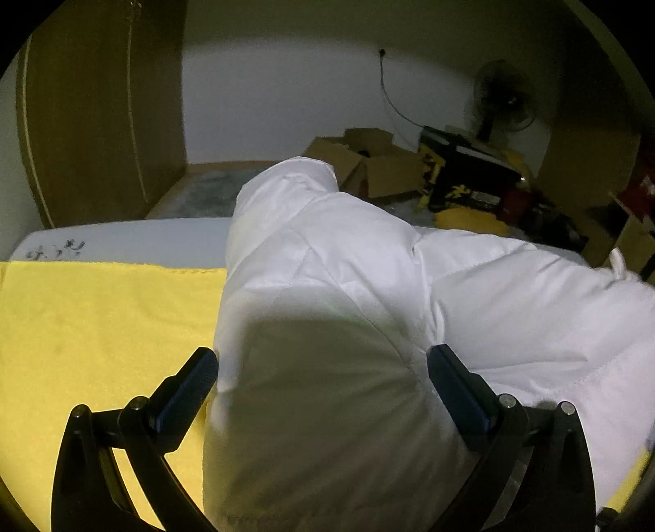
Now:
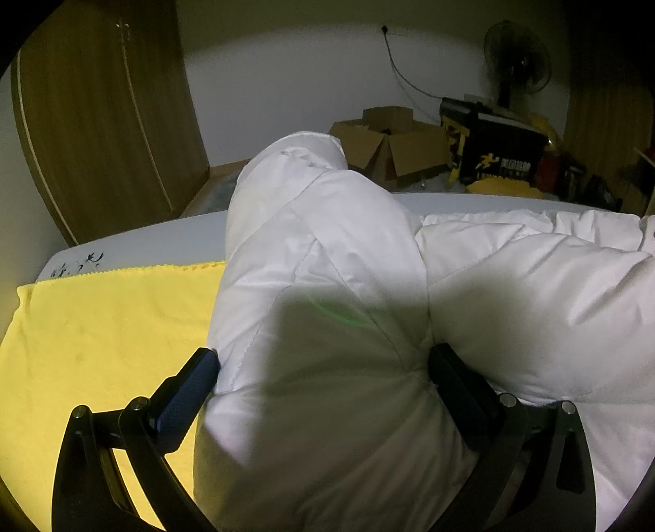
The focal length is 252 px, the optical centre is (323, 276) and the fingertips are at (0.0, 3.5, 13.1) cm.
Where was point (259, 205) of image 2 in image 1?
[262, 222]
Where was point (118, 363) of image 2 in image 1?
[101, 357]
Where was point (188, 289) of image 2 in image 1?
[175, 291]
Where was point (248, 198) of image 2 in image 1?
[252, 215]
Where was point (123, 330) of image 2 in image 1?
[107, 324]
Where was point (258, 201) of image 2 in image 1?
[261, 218]
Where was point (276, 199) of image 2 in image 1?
[278, 217]
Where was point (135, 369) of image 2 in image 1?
[121, 364]
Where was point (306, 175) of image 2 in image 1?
[304, 197]
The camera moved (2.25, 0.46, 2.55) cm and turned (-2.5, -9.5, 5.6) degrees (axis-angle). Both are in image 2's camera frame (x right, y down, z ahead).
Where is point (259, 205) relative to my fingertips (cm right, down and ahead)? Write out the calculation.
Same point in image 1: (262, 222)
Lens distortion: small
With the camera's turn undone = (262, 222) rotated by (2.5, 9.5, -5.6) degrees = (299, 216)
Shift in x = 299 - 259 = 40 px
Pixels from centre = 299 - 323 = -24 px
Depth = (focal length · move right - pixels from centre · move ahead) / shift = (252 · 2.25 - (-24) · 2.55) / 40 = (567 - (-61.2)) / 40 = 628.2 / 40 = 15.7 cm
Right of the camera ≈ -4.2 cm
Down from the camera ≈ -4.6 cm
Offset = (right, down, depth) - fingertips = (-4.2, -4.6, 15.7) - (0.0, 3.5, 13.1) = (-4.2, -8.1, 2.6) cm
Between the fingers? no
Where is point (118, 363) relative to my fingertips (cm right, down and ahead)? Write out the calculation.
Same point in image 1: (101, 357)
Lens distortion: large, but it mostly cancels out here
With the camera's turn undone = (101, 357) rotated by (2.5, 9.5, -5.6) degrees = (175, 353)
Shift in x = 175 - 118 = 57 px
Pixels from centre = 175 - 323 = -148 px
Depth = (focal length · move right - pixels from centre · move ahead) / shift = (252 · 2.25 - (-148) · 2.55) / 57 = (567 - (-377.4)) / 57 = 944.4 / 57 = 16.6 cm
Right of the camera ≈ -19.3 cm
Down from the camera ≈ 8.2 cm
Offset = (right, down, depth) - fingertips = (-19.3, 8.2, 16.6) - (0.0, 3.5, 13.1) = (-19.3, 4.7, 3.5) cm
Between the fingers? no
